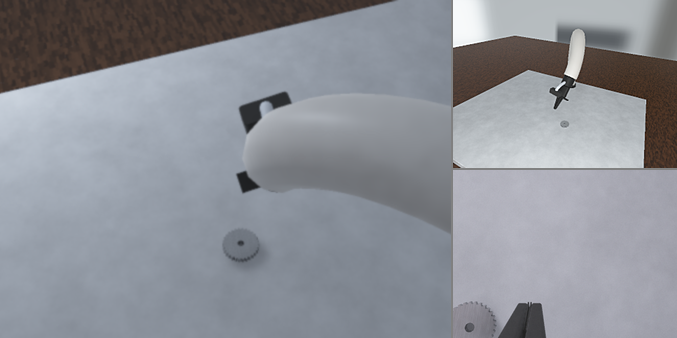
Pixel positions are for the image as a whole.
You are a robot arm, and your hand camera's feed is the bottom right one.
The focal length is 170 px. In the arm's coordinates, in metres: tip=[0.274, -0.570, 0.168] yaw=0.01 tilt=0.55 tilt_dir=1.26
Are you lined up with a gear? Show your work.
Gear: at (461, 330)
Spot straight below the gripper: (522, 300)
Error right in the picture: about -0.059 m
Error up in the picture: about -0.027 m
Picture right, in the arm's axes = (cos(yaw), sin(yaw)) = (cos(0.01), sin(0.01)) = (1.000, 0.010)
Picture up, in the arm's axes = (-sin(yaw), cos(yaw)) = (-0.010, 1.000)
Move = error right * picture right + error up * picture up = -0.059 * (1.000, 0.010) + (-0.027) * (-0.010, 1.000) = (-0.059, -0.028) m
Goal = tip + move = (0.274, -0.570) + (-0.059, -0.028) = (0.215, -0.598) m
Distance to move = sqrt((-0.059)^2 + (-0.028)^2) = 0.065 m
Lined up (within 0.02 m)? 0.065 >= 0.02, so no
